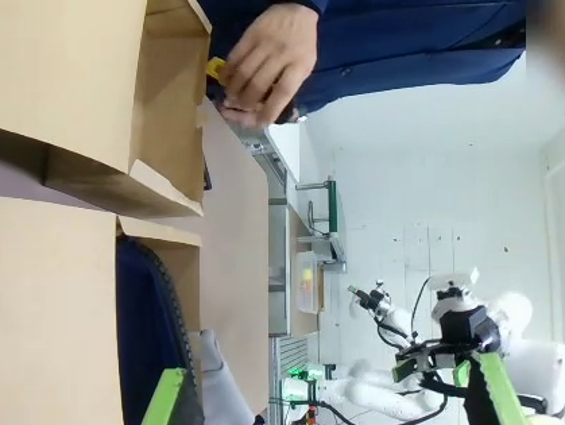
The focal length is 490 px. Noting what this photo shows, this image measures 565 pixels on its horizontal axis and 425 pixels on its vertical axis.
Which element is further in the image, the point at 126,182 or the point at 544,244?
the point at 544,244

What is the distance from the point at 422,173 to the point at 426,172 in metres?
0.04

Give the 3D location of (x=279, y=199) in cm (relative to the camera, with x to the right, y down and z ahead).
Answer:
(-1.2, -5.8, 207.8)

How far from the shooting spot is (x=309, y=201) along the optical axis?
2.50 m

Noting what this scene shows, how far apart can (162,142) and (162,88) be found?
0.230 ft

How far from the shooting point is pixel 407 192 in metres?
3.80

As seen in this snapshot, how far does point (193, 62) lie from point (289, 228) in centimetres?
151.2

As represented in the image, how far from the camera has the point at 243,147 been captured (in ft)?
3.40

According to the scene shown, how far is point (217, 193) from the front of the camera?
0.85m

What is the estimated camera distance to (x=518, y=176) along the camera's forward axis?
369.1cm

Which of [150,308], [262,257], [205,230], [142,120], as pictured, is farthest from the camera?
[262,257]

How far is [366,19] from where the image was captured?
654 millimetres

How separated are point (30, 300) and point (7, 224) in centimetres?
4.8

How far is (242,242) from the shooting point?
1003 mm

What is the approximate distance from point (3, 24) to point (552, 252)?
12.952 feet

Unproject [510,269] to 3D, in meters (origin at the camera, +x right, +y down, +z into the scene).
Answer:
(1.766, 0.430, 3.496)

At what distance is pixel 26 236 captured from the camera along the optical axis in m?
0.27

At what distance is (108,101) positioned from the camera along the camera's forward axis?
0.35 m

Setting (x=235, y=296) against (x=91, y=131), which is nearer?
(x=91, y=131)

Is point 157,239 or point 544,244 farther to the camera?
point 544,244

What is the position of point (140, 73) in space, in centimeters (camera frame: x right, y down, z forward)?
(-17.5, -17.0, 56.8)

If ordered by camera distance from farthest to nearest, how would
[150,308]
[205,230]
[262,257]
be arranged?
1. [262,257]
2. [205,230]
3. [150,308]

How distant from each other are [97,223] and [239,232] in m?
0.65
